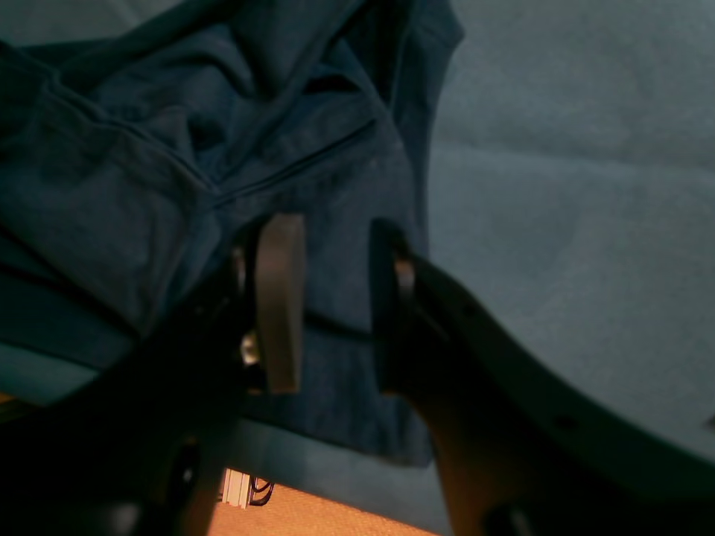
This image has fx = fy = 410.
* **lens-to-spot at pixel column 433, row 60 distance:** 17.2 cm.
* **the spot at pixel column 682, row 367 observed depth:** 16.8 cm.
* **the spot at pixel column 316, row 512 distance from viewpoint:** 18.4 cm.
* **distance the spot at pixel column 643, row 170 to the spot at pixel column 634, row 198:** 1.2 cm.
* **camera range to the spot at pixel column 583, row 245:** 17.3 cm.
* **distance from camera to the spot at pixel column 634, row 198:** 17.1 cm.
